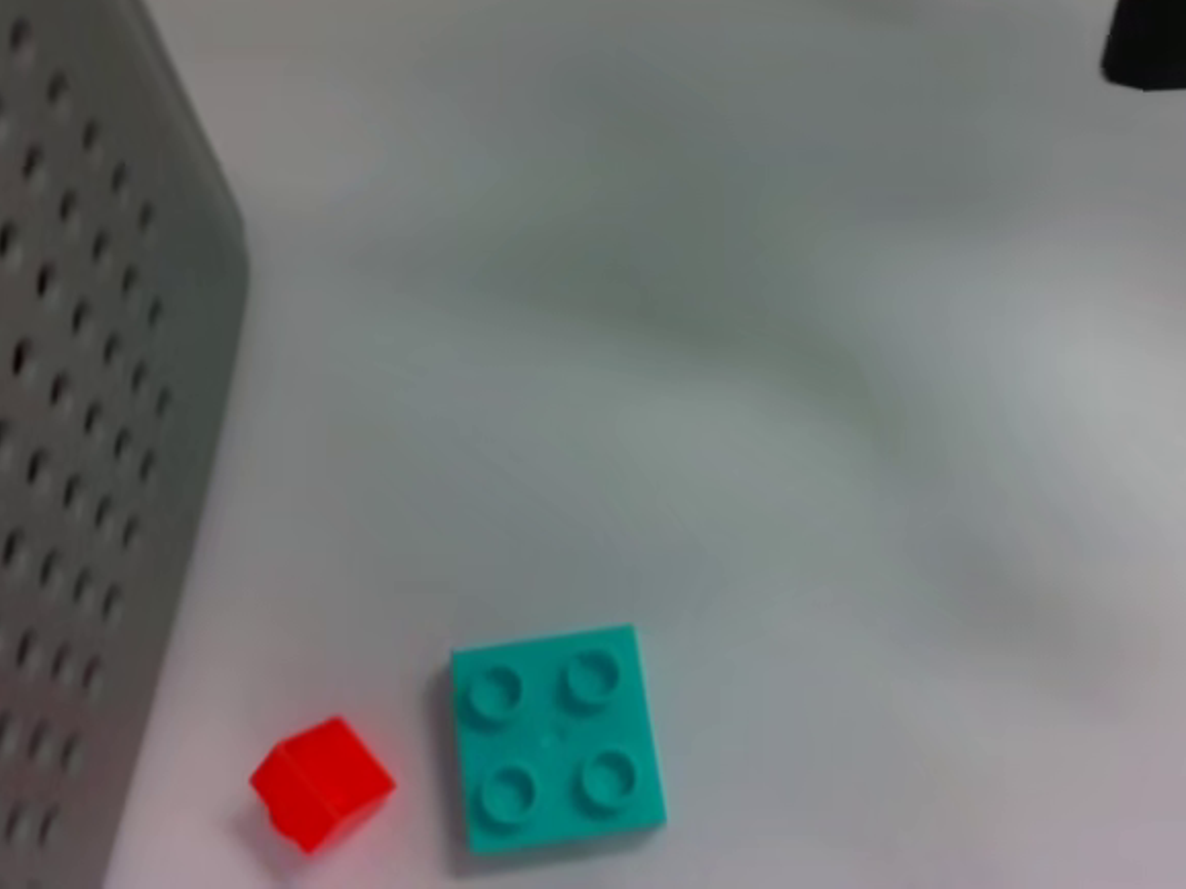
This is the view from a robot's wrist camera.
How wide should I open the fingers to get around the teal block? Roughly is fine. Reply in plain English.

The estimated width of the teal block is 3 cm.

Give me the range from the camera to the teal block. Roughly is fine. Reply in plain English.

The distance between the lens and the teal block is 20 cm.

